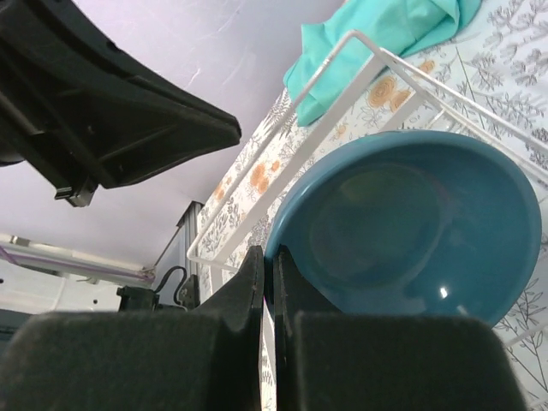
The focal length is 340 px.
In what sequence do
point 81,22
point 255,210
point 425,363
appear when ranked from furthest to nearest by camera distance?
1. point 255,210
2. point 81,22
3. point 425,363

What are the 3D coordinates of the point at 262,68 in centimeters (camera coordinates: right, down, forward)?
(-2.3, -26.8, 63.6)

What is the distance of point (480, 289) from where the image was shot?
0.16 meters

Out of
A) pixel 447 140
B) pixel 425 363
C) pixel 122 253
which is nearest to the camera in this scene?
pixel 425 363

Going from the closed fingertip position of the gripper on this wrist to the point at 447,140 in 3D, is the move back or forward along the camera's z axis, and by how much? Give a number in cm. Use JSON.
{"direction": "back", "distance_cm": 2.9}

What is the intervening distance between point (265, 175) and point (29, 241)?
64.1 cm

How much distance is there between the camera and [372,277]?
0.18 m

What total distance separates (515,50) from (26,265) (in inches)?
38.40

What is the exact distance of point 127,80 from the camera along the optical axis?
0.579 ft

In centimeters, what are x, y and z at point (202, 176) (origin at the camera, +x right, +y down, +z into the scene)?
(-16.6, -7.5, 77.9)

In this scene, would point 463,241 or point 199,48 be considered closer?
point 463,241

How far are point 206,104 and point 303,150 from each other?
116 millimetres

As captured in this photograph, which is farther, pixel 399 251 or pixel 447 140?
pixel 399 251

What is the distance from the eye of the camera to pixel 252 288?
0.09 meters

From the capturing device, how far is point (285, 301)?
84 mm

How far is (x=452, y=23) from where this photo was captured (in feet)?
1.09

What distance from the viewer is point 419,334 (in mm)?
33

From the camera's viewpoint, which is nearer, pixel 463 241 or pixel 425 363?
pixel 425 363

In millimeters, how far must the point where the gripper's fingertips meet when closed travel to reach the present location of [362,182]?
54

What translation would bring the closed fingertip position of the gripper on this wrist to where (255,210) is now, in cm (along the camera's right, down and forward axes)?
(-1.6, -1.8, 17.3)

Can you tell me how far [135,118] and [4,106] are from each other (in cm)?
5.6

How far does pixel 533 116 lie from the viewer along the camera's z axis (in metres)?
0.25

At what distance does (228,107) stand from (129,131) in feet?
1.70

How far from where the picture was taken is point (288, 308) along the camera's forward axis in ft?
0.26

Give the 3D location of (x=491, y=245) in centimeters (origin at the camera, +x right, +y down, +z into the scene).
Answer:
(10.0, 1.7, 15.4)

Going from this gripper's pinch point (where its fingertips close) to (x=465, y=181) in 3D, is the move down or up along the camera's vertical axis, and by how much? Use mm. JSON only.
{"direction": "up", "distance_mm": 32}
